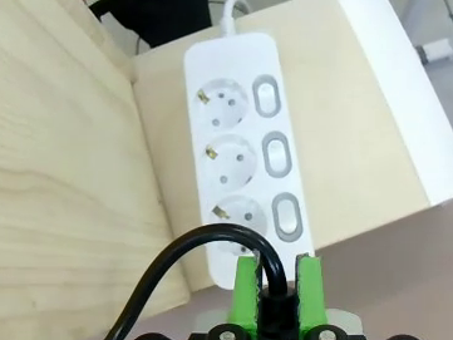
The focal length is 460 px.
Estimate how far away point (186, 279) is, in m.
0.331
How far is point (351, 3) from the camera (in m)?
0.365
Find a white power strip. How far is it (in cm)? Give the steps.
Location: (240, 138)
Opposite edges: (195, 168), (296, 151)
Size in the image = sqrt((296 - 195)**2 + (168 - 151)**2) = 102 px
Physical size ~ 7.0 cm
Distance from the camera = focal length * physical size / size in the image = 460 * 7.0 / 102 = 31.6 cm
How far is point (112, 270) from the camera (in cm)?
20.1
